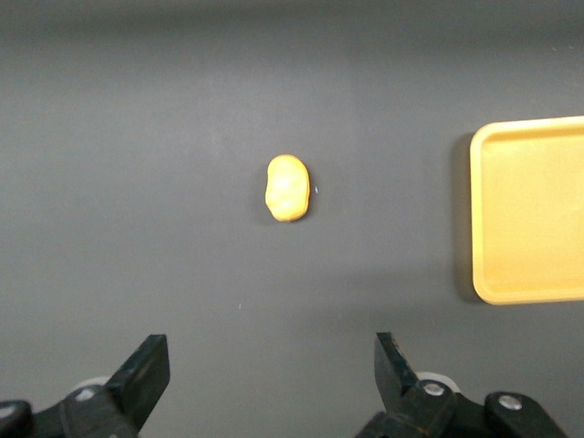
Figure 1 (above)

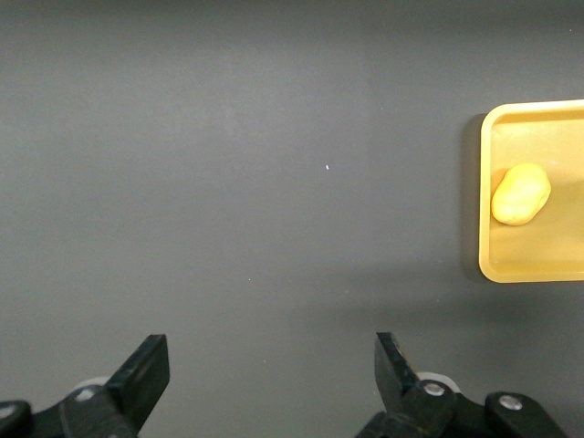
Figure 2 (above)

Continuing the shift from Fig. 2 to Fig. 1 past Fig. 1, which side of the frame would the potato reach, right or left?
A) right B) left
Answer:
B
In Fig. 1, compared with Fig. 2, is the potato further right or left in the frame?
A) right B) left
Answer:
B
